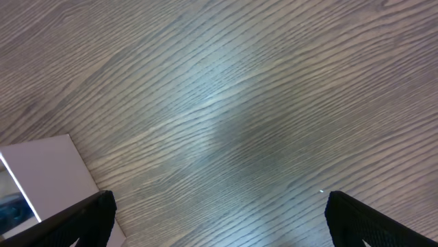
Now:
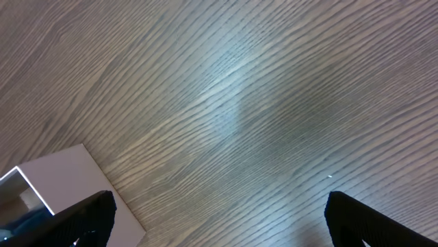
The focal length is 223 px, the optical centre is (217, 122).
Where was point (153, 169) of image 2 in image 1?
[146, 169]
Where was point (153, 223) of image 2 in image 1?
[136, 228]
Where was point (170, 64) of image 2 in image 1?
[180, 64]
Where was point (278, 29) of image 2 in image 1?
[290, 47]
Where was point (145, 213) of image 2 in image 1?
[129, 216]
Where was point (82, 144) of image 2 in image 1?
[68, 135]
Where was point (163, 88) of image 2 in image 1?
[170, 87]
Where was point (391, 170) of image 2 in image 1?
[375, 190]
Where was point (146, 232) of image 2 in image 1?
[125, 238]
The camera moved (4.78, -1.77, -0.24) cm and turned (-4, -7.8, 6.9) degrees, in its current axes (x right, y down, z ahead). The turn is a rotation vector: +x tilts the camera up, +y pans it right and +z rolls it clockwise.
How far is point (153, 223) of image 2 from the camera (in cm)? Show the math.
Same point in image 1: (136, 228)
Lens distortion: small
With the camera's turn undone = (136, 228) rotated by (4, 7.8, -6.9) degrees = (182, 213)
Shift in x = 182 - 153 = 29 px
Pixels from centre = 182 - 217 = -35 px
Depth = (focal length × move right - pixels from centre × move ahead) / shift = (223 × 4.78 - (-35) × (-0.24)) / 29 = (1065.94 - 8.4) / 29 = 1057.54 / 29 = 36.5 cm
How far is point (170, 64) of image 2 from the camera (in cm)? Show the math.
Same point in image 1: (180, 64)
Lens distortion: small
With the camera's turn undone = (180, 64) rotated by (4, 7.8, -6.9) degrees = (203, 51)
Shift in x = 203 - 170 = 33 px
Pixels from centre = 203 - 217 = -14 px
Depth = (focal length × move right - pixels from centre × move ahead) / shift = (223 × 4.78 - (-14) × (-0.24)) / 33 = (1065.94 - 3.36) / 33 = 1062.58 / 33 = 32.2 cm
